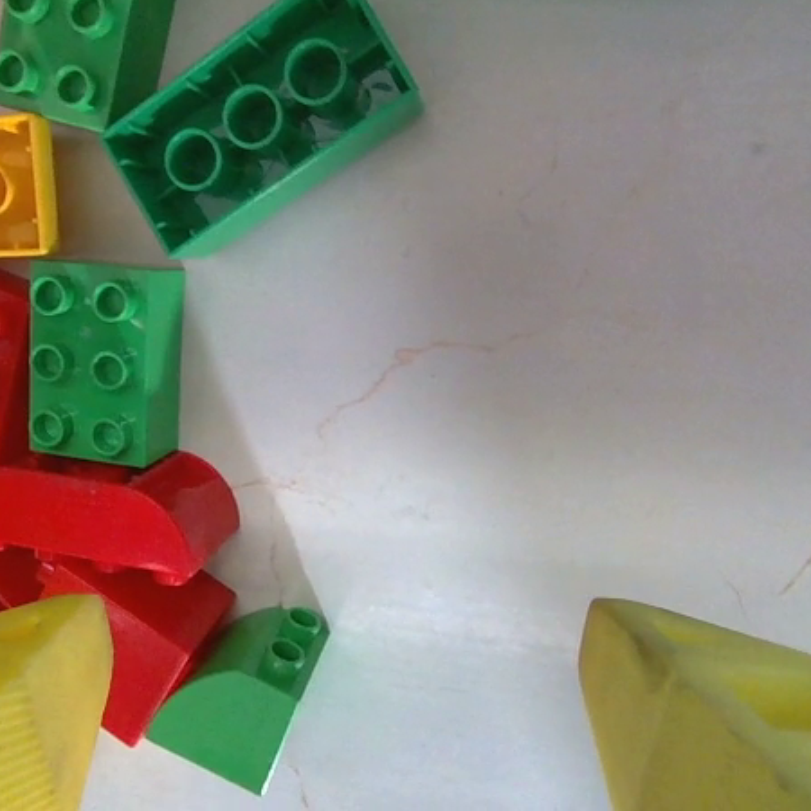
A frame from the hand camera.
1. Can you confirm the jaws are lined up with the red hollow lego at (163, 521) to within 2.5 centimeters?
no
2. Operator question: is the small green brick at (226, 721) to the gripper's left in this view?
yes
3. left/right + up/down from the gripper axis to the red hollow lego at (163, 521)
left by 4.1 centimeters / down by 2.7 centimeters
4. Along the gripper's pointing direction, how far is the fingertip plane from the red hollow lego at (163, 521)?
5.7 centimeters
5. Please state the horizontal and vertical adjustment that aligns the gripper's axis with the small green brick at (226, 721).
left by 2.7 centimeters / down by 7.1 centimeters
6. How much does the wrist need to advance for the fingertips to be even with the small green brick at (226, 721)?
4.0 centimeters
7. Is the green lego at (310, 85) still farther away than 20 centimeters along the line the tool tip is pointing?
no
